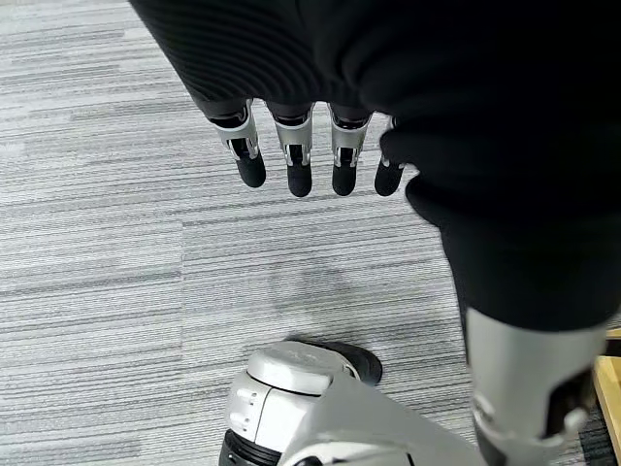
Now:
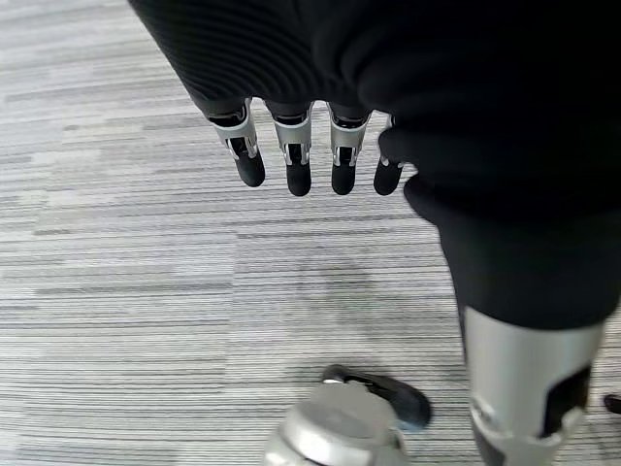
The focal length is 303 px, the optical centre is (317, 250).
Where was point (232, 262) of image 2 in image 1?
[180, 250]
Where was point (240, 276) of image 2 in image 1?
[190, 263]
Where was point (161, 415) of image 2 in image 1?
[118, 408]
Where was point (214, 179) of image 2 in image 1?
[153, 167]
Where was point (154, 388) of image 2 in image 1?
[108, 383]
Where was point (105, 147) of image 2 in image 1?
[30, 140]
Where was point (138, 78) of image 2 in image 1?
[61, 65]
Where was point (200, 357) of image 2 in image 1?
[154, 347]
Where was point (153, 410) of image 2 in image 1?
[109, 404]
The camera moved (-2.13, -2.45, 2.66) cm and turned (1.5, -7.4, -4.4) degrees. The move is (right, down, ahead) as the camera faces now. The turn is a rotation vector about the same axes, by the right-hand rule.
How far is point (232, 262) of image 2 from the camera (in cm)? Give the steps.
In image 1: (180, 250)
Lens distortion: small
Corrected for the turn = (180, 250) rotated by (-1.5, 7.4, 4.4) degrees = (225, 249)
Shift in y = 249 - 262 = -13 px
Pixels from centre = 249 - 250 = -1 px
Depth = (focal length × move down - pixels from centre × move ahead) / shift = (303 × (-2.45) - (-1) × 2.66) / (-13) = (-742.35 - (-2.66)) / (-13) = -739.69 / (-13) = 56.9 cm
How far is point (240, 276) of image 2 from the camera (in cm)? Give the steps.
In image 1: (190, 263)
Lens distortion: small
Corrected for the turn = (190, 263) rotated by (-1.5, 7.4, 4.4) degrees = (233, 262)
Shift in y = 262 - 276 = -14 px
Pixels from centre = 262 - 250 = 12 px
Depth = (focal length × move down - pixels from centre × move ahead) / shift = (303 × (-2.45) - 12 × 2.66) / (-14) = (-742.35 - 31.92) / (-14) = -774.27 / (-14) = 55.3 cm
